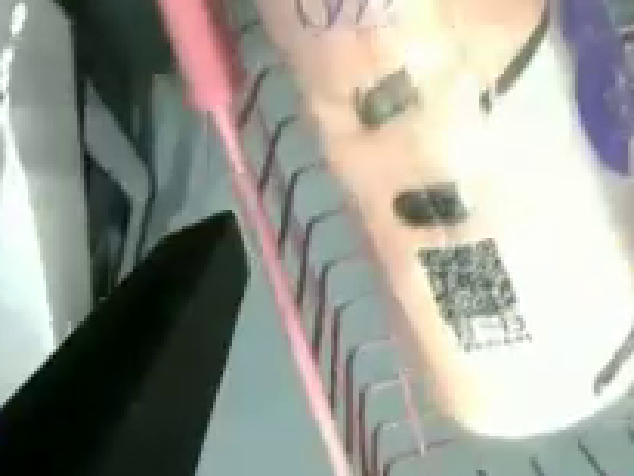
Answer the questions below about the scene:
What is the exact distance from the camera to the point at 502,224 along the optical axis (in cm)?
28.0

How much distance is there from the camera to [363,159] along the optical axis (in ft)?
0.93

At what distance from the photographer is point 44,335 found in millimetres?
916

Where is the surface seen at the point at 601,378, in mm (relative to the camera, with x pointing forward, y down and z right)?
(286, 41, 82)

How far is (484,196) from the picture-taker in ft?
0.91

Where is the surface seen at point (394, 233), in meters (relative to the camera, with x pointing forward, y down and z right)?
(0.289, -0.001, 0.022)

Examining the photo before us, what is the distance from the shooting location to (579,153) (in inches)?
11.30

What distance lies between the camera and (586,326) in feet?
0.94

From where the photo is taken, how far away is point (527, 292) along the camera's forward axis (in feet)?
0.93

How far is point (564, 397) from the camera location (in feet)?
0.94

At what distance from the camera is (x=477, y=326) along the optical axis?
289 mm
